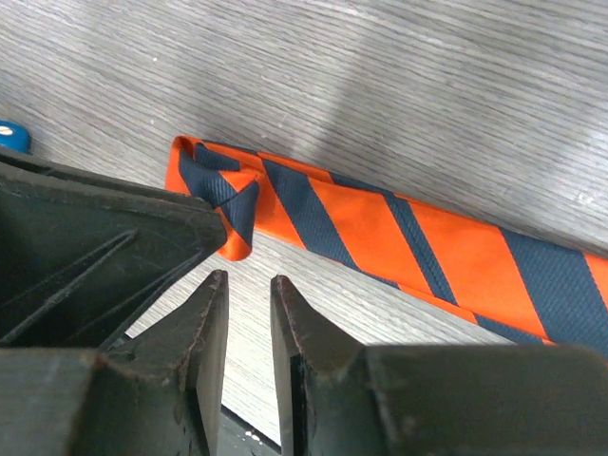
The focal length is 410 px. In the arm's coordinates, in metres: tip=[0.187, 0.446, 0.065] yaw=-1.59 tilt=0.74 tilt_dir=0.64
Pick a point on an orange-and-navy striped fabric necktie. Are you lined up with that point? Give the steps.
Orange-and-navy striped fabric necktie: at (537, 290)
Spot straight below the gripper: (295, 248)
Error right in the image ≈ 0.092 m
Error up in the image ≈ 0.000 m
Image right, in the arm's axes = (cos(yaw), sin(yaw)) = (cos(-1.59), sin(-1.59)) = (-0.019, -1.000)
Image up, in the arm's axes = (-sin(yaw), cos(yaw)) = (1.000, -0.019)
Move = error right * image right + error up * image up = 0.092 * (-0.019, -1.000) + 0.000 * (1.000, -0.019) = (-0.002, -0.092) m
New position = tip + move = (0.187, 0.446) + (-0.002, -0.092) = (0.185, 0.354) m
Distance to move = sqrt((-0.002)^2 + (-0.092)^2) = 0.092 m
Lined up (within 0.02 m)? 0.092 >= 0.02, so no
